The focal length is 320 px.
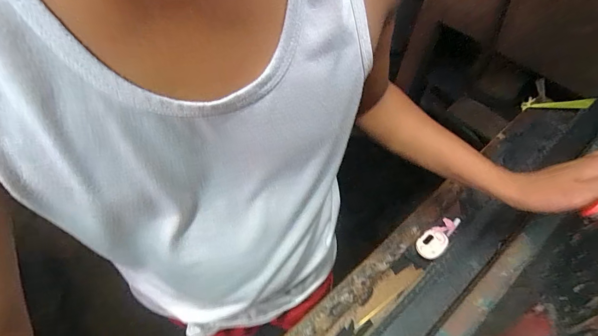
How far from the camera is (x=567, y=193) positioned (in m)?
0.353

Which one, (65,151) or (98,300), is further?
(98,300)

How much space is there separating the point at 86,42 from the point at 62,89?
3.0 cm

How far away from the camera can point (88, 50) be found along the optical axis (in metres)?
0.169

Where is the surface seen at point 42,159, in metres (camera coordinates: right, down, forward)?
(-0.157, -0.005, 0.192)

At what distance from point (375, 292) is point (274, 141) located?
38.1cm

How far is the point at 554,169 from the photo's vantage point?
37.5 cm

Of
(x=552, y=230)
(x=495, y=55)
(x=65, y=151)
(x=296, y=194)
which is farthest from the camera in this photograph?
(x=495, y=55)

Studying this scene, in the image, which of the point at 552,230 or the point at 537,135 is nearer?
the point at 552,230

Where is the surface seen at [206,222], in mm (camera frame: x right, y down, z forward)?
(-86, 51, 294)

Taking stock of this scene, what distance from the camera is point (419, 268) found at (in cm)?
54.2

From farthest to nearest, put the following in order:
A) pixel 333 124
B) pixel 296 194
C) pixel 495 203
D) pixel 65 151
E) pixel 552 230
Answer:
pixel 495 203 → pixel 552 230 → pixel 296 194 → pixel 333 124 → pixel 65 151

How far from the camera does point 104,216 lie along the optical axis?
248mm

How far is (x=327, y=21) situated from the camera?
210 mm

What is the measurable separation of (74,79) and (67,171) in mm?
63

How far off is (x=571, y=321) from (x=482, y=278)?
194mm

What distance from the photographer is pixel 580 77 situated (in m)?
0.852

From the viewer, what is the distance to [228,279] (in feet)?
1.152

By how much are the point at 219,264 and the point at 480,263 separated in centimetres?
39.6

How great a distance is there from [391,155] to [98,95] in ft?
1.741

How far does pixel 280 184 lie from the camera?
0.294 m

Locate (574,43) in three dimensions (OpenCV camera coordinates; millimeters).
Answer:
(767, -349, 879)

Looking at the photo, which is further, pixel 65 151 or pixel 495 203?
pixel 495 203
